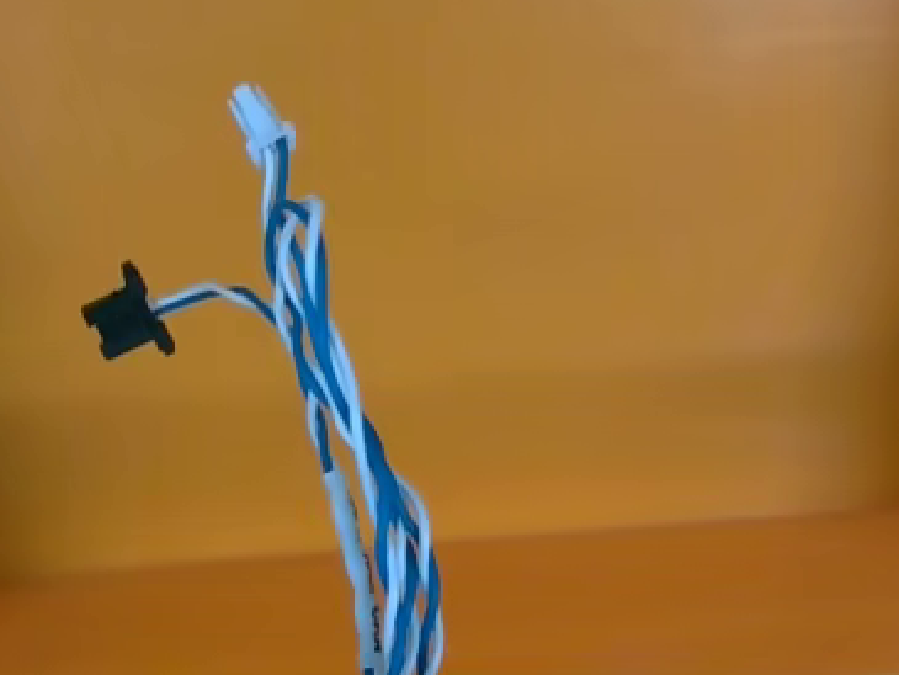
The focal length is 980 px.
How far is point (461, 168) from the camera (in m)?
0.241
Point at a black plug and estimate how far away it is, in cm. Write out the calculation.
Pixel: (129, 319)
Endpoints: (98, 332), (149, 307)
Size in pixels = √((149 − 98)² + (332 − 307)²) = 57 px
Physical size ≈ 1.5 cm
Depth = focal length × physical size ÷ size in pixels = 980 × 1.5 ÷ 57 = 25.8 cm
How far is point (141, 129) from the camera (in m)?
0.234
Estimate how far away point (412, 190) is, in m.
0.242
